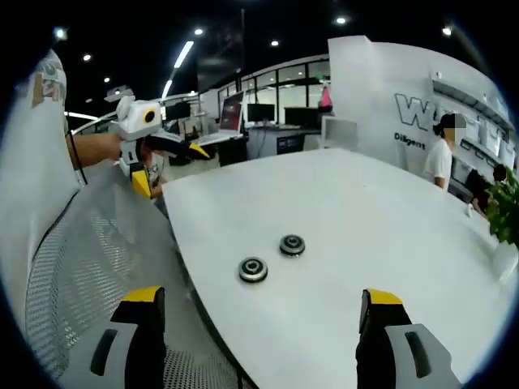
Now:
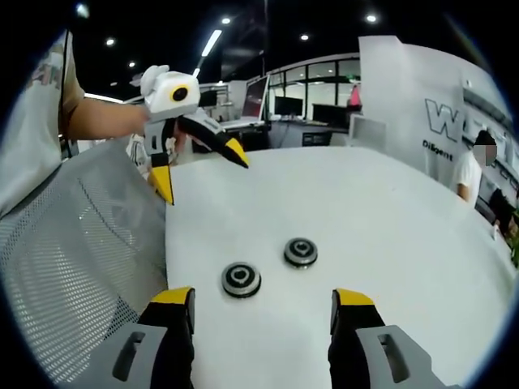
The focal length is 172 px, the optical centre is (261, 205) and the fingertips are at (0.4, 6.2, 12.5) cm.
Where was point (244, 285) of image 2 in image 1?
[256, 272]
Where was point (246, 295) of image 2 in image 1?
[258, 280]
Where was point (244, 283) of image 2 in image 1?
[256, 271]
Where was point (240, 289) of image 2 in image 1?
[254, 276]
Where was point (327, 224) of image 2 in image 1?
[309, 221]
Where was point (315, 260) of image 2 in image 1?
[304, 249]
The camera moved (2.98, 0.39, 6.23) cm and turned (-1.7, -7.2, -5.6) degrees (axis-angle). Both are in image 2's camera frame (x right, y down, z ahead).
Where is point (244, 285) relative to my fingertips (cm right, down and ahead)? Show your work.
In image 1: (256, 272)
Lens distortion: small
Corrected for the turn = (256, 272) rotated by (1.7, 7.2, 5.6) degrees = (271, 267)
Disparity in x = 271 - 244 = 27 px
Pixels from centre = 271 - 261 = 10 px
Depth = (focal length * move right - pixels from centre * move ahead) / disparity = (172 * 2.98 - 10 * 6.23) / 27 = (512.56 - 62.3) / 27 = 450.26 / 27 = 16.7 cm
Right of the camera ≈ -1.8 cm
Down from the camera ≈ 8.4 cm
Offset = (right, down, depth) - fingertips = (-1.8, 8.4, 16.7) - (0.4, 6.2, 12.5) = (-2.2, 2.2, 4.2) cm
Is that point where the fingertips would close? no
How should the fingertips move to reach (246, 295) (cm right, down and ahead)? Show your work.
In image 1: (258, 280)
Lens distortion: small
Corrected for the turn = (258, 280) rotated by (1.7, 7.2, 5.6) degrees = (273, 275)
Disparity in x = 273 - 246 = 27 px
Pixels from centre = 273 - 261 = 12 px
Depth = (focal length * move right - pixels from centre * move ahead) / disparity = (172 * 2.98 - 12 * 6.23) / 27 = (512.56 - 74.76) / 27 = 437.8 / 27 = 16.2 cm
Right of the camera ≈ -1.6 cm
Down from the camera ≈ 9.4 cm
Offset = (right, down, depth) - fingertips = (-1.6, 9.4, 16.2) - (0.4, 6.2, 12.5) = (-2.0, 3.2, 3.7) cm
Is that point where the fingertips would close? no
